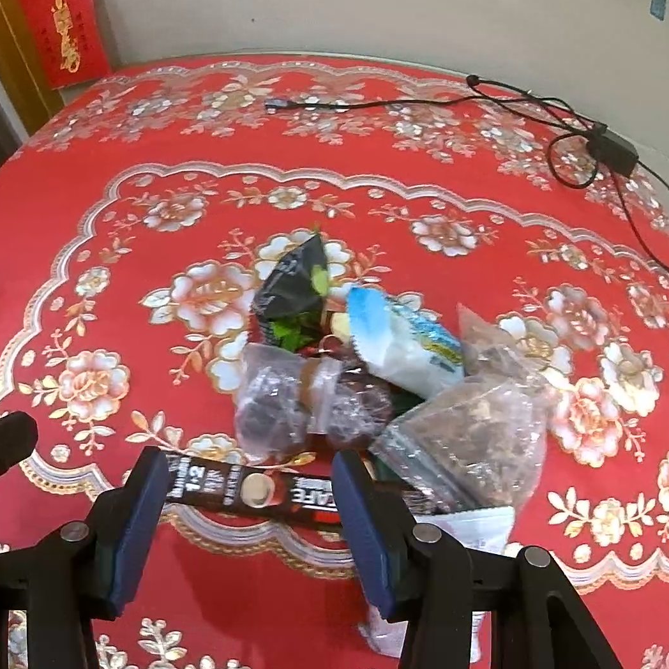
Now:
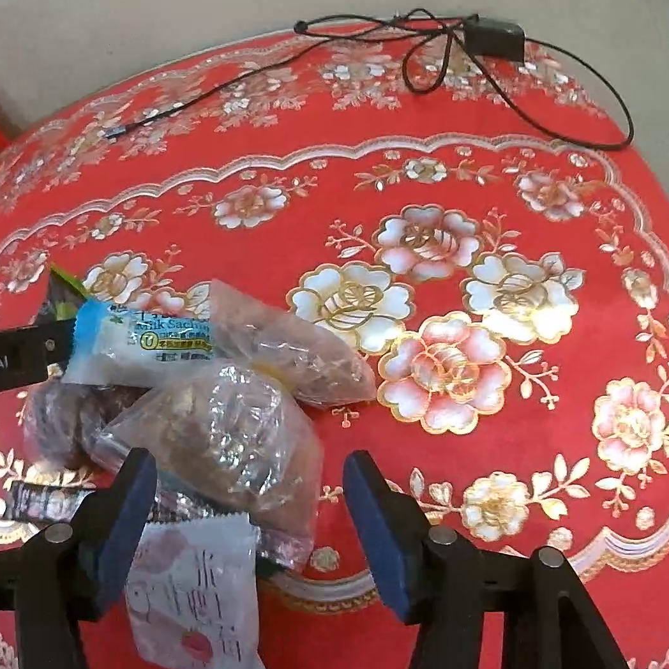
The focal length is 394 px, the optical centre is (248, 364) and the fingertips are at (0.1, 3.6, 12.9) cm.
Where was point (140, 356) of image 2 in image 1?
[420, 354]
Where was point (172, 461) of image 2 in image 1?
[456, 458]
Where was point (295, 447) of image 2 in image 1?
[541, 461]
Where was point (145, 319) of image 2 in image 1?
[418, 319]
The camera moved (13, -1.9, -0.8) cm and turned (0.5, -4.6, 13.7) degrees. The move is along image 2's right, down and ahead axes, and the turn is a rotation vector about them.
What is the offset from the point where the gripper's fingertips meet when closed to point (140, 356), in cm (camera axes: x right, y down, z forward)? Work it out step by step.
Match in image 1: (420, 354)
Lens distortion: small
Without the rotation = (420, 354) rotated by (-0.5, 4.6, -13.7) degrees = (451, 311)
Parallax in x = 451 - 140 = 311 px
Pixels from centre = 451 - 248 = 203 px
Depth = (focal length * move right - pixels from centre * move ahead) / parallax = (394 * 13 - 203 * (-0.8)) / 311 = (5122 - (-162.4)) / 311 = 5284.4 / 311 = 17.0 cm
Right of the camera ~ -4.8 cm
Down from the camera ~ -0.4 cm
Offset = (right, down, depth) - fingertips = (-4.8, -0.4, 17.0) - (0.1, 3.6, 12.9) = (-4.9, -4.0, 4.1) cm
Between the fingers? no
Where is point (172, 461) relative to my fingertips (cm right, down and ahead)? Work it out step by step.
Match in image 1: (456, 458)
Lens distortion: too large to triangulate
Depth by eye ~ 13.9 cm
Right of the camera = (x - centre x) * depth / focal length = (172 - 248) * 13.9 / 394 = -2.7 cm
Down from the camera = (y - centre y) * depth / focal length = (461 - 364) * 13.9 / 394 = 3.4 cm
Offset = (right, down, depth) - fingertips = (-2.7, 3.4, 13.9) - (0.1, 3.6, 12.9) = (-2.8, -0.2, 1.0) cm
Between the fingers? maybe
